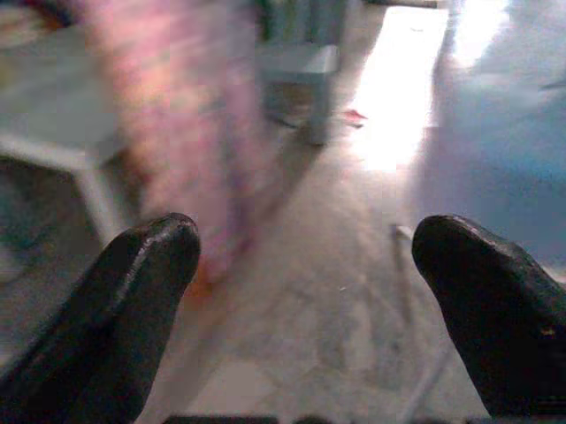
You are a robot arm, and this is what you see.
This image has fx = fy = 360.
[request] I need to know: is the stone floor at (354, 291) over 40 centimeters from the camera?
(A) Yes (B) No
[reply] (A) Yes
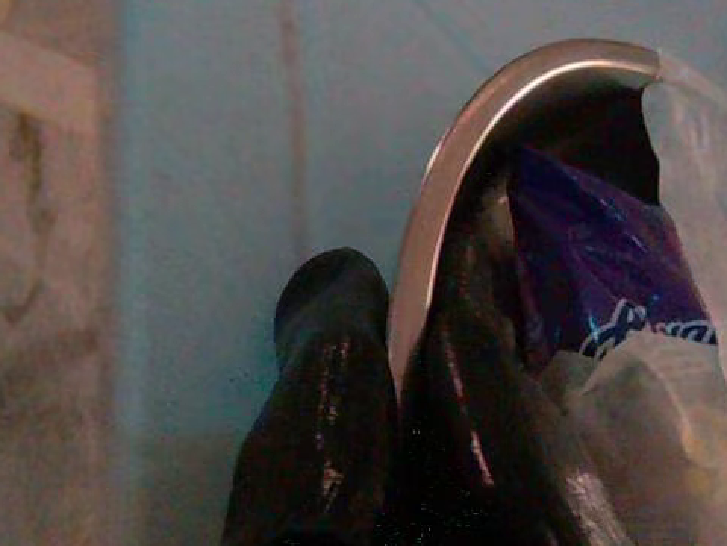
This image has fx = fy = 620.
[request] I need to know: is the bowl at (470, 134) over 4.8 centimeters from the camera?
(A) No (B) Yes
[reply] (B) Yes
